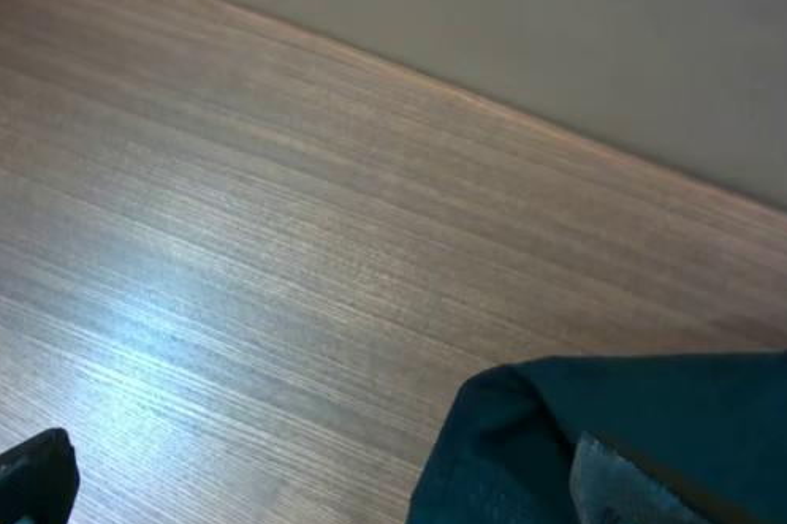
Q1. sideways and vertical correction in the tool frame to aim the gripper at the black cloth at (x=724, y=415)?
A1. right 20.5 cm, then down 10.9 cm

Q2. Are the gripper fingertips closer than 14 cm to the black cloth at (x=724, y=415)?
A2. no

